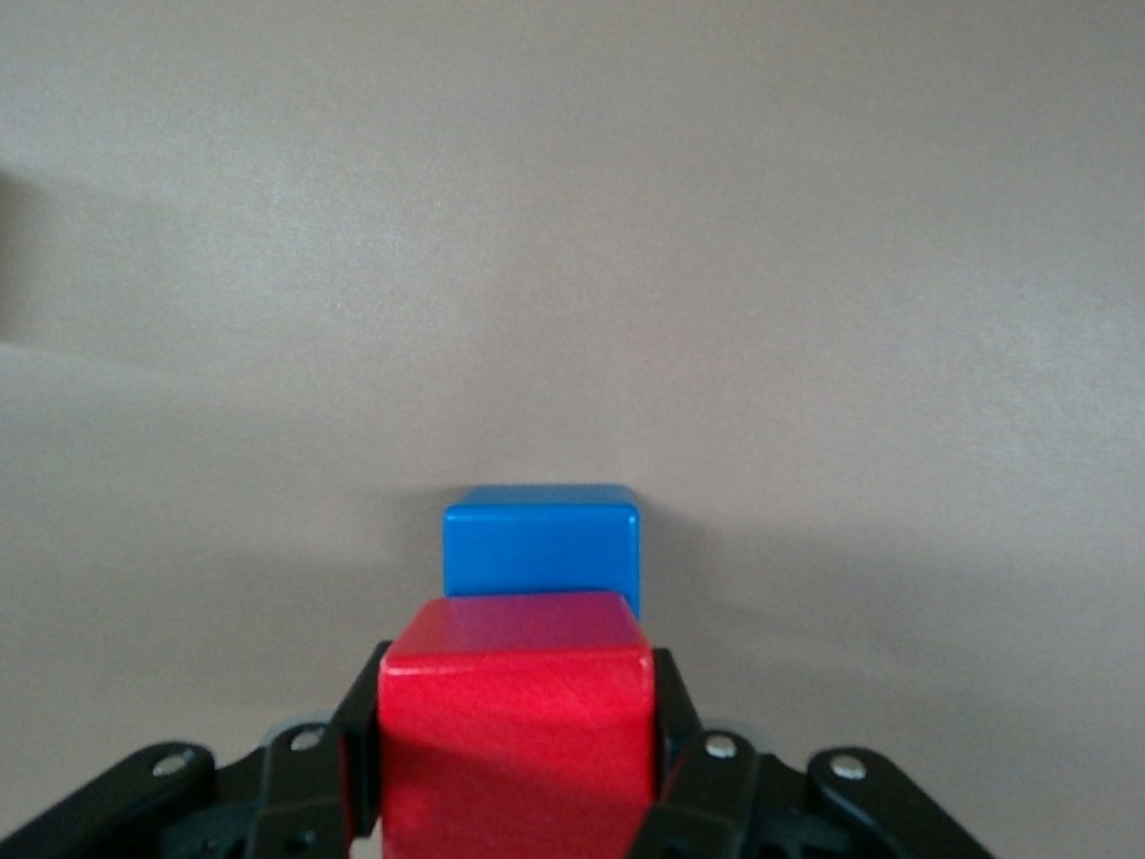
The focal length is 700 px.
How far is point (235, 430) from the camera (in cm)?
21.6
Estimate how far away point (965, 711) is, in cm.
21.9
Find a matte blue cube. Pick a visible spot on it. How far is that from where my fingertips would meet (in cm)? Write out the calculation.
Where the fingertips would meet: pixel (531, 684), depth ≈ 16.4 cm
Matte blue cube: pixel (541, 537), depth ≈ 17.1 cm
Ahead = object depth - fingertip depth = 17.1 - 16.4 = 0.7 cm
Right of the fingertips ≈ 0.2 cm
Down from the fingertips ≈ -3.4 cm
Straight-line distance = √(ahead² + right² + down²) = √(0.7² + 0.2² + (-3.4)²) = 3.5 cm
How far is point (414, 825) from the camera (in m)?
0.13
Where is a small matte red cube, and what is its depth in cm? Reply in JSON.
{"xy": [516, 723], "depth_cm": 12.8}
